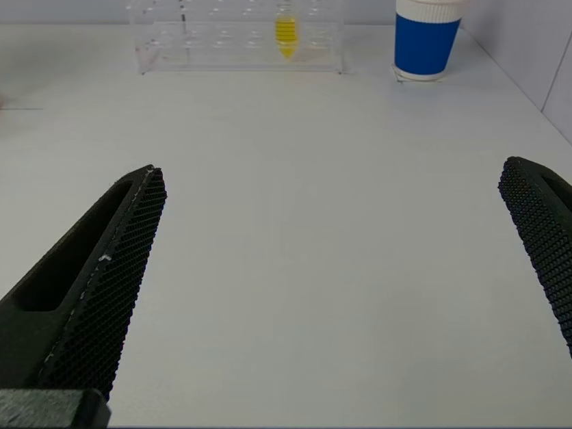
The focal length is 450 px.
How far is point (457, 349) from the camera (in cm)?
24.0
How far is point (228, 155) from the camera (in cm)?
38.5
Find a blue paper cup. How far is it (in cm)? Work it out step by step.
Position in the image: (427, 16)
Opposite edges: (395, 30), (456, 32)
Apparent size = sqrt((456 - 395)^2 + (32 - 30)^2) = 61 px
True size: about 6.2 cm
Depth = focal length * true size / apparent size = 450 * 6.2 / 61 = 45.7 cm
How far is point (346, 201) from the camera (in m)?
0.34
